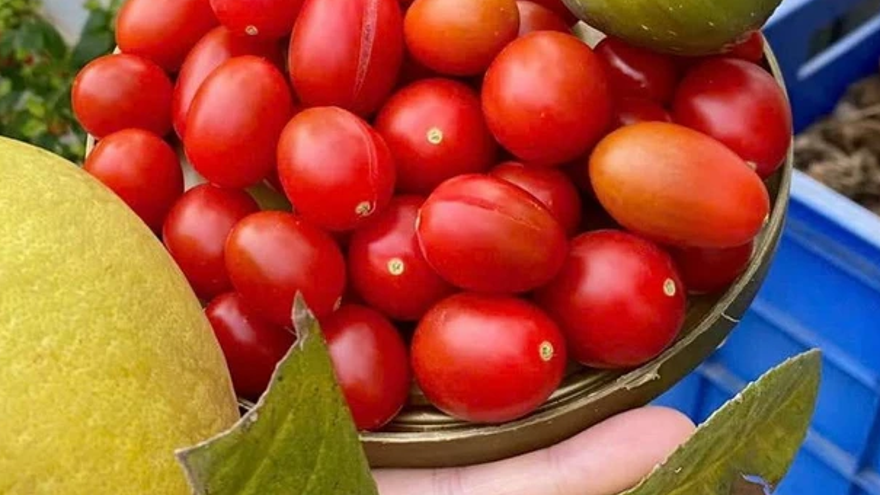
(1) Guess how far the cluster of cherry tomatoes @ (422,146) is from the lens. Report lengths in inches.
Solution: 15.7 in
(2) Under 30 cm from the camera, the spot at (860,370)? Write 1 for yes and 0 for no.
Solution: 0
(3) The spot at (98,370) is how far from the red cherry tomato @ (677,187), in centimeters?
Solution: 12.3 cm
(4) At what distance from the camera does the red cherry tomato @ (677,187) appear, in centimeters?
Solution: 37.0 cm
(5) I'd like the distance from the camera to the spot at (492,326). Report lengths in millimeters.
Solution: 371 mm
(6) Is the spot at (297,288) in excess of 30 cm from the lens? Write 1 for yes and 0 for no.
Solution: 1
